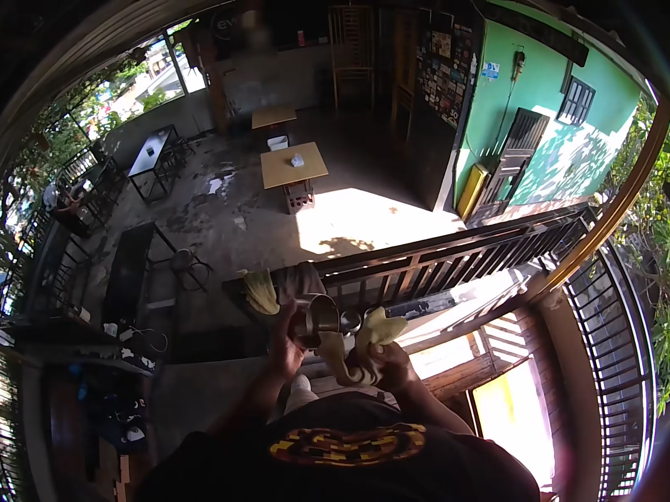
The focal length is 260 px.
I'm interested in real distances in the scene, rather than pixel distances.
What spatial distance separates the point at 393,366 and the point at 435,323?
1438 millimetres

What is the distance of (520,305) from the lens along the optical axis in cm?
148.9

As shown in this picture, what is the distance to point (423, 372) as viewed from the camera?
132.5 cm

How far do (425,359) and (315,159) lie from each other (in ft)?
6.337

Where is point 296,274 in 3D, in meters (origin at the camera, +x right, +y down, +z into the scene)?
(-0.120, 0.074, 0.801)

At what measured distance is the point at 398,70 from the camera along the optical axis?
2257 millimetres

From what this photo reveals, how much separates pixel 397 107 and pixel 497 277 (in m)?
2.416

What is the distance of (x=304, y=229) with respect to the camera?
2617 millimetres

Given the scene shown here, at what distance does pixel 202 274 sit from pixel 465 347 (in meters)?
2.334

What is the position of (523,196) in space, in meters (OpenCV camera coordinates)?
(2.538, -0.727, 2.710)

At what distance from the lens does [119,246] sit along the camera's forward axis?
1.829m

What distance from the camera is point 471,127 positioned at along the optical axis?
1786 millimetres

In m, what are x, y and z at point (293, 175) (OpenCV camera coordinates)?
(-0.360, -0.668, 2.205)

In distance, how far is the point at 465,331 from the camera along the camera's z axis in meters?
1.523

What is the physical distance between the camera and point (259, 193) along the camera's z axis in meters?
2.947

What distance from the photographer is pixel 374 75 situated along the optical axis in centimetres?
287.4
